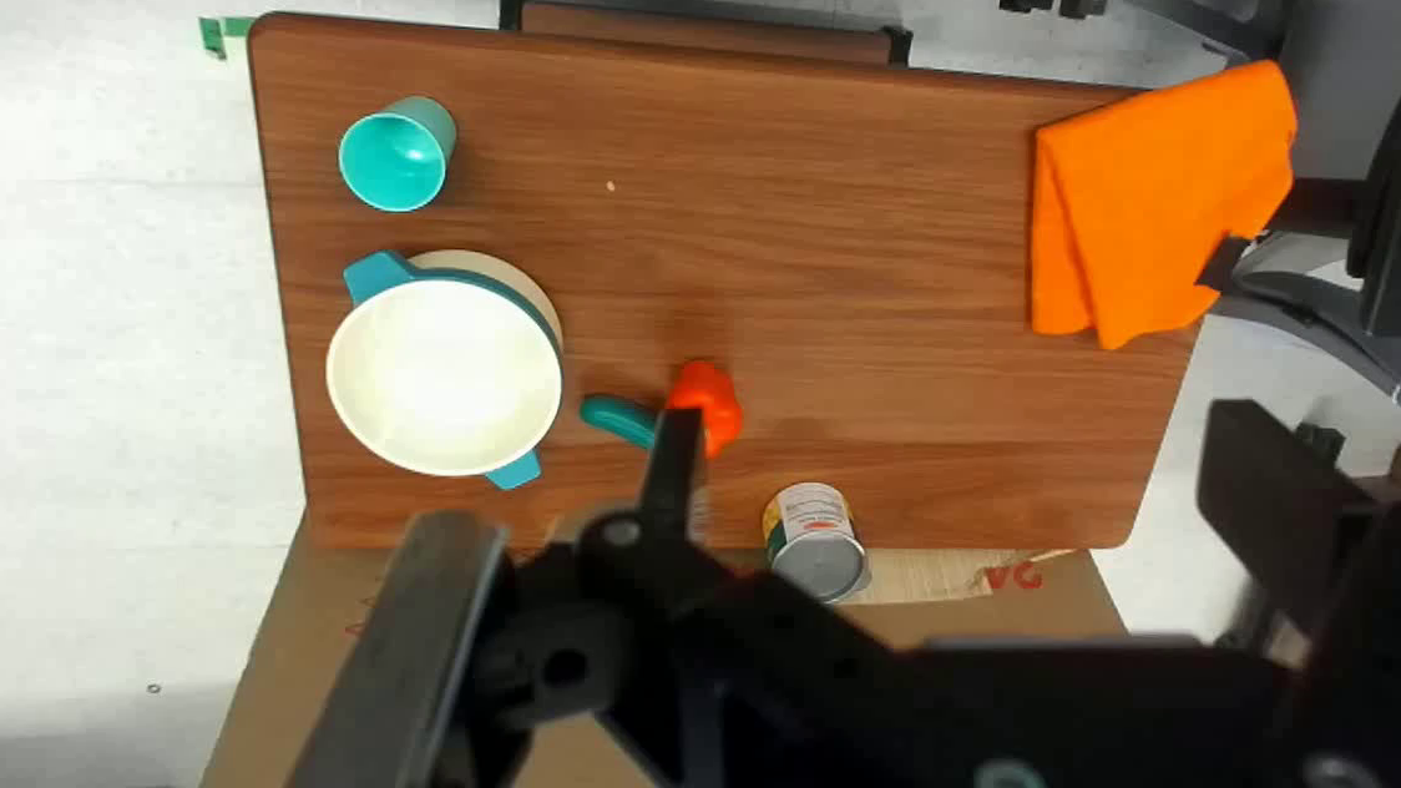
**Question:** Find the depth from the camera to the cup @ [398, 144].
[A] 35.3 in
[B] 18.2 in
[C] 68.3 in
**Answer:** [B]

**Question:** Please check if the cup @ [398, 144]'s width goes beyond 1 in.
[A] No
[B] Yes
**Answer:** [B]

